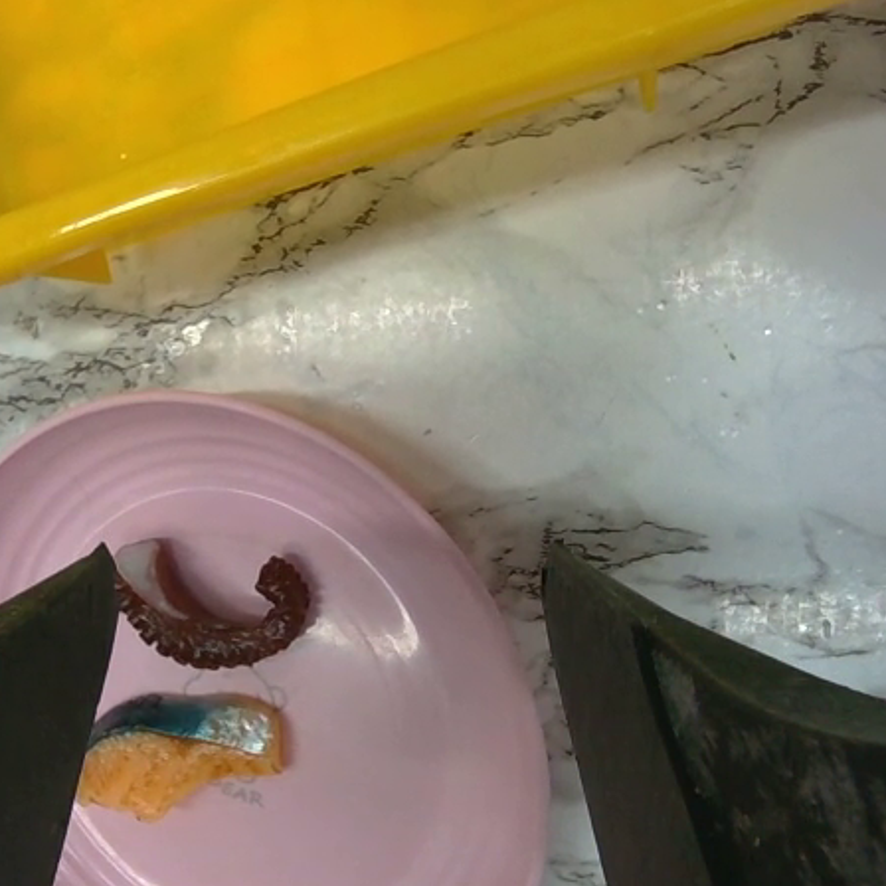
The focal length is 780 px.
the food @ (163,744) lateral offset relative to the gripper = left by 2 inches
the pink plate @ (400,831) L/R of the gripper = right
